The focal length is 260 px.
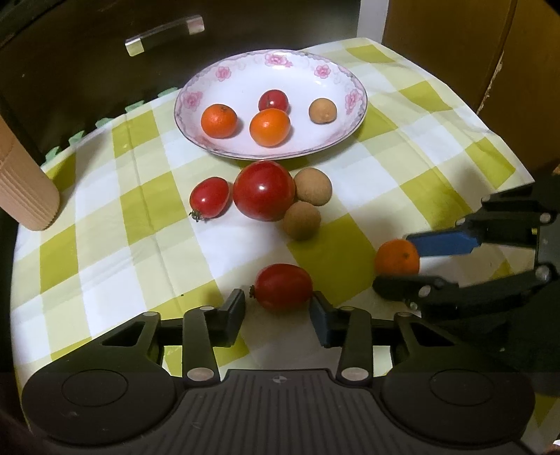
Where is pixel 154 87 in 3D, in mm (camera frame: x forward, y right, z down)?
(260, -154, -185)

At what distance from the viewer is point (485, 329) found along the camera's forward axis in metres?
0.071

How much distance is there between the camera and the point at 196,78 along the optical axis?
22.8 cm

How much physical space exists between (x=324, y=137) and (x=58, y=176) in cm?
29.7

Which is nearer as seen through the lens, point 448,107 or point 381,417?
point 381,417

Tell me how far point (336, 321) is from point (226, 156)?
0.133m

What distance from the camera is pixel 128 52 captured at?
19.3 cm

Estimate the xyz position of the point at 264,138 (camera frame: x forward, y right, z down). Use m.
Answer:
(0.199, -0.011, -0.078)

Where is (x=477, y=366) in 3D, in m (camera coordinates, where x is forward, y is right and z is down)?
(0.050, 0.055, 0.036)

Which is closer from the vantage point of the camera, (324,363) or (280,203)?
(324,363)

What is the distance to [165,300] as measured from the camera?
0.164 meters

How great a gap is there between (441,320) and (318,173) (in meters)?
0.127

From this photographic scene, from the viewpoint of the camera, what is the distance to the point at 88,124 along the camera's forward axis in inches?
9.76

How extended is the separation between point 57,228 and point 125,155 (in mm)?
103

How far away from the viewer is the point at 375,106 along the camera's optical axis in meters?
0.247

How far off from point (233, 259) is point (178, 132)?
5.92 inches

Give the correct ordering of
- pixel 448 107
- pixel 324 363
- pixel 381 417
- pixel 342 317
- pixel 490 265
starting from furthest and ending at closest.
pixel 448 107 > pixel 490 265 > pixel 324 363 > pixel 342 317 > pixel 381 417

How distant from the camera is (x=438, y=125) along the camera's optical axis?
0.231m

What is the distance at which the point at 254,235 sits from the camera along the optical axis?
186 mm

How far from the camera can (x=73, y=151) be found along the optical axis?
0.763 feet

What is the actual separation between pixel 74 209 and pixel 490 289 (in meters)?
0.316

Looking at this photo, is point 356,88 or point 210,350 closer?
point 210,350

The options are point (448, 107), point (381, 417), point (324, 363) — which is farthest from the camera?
point (448, 107)
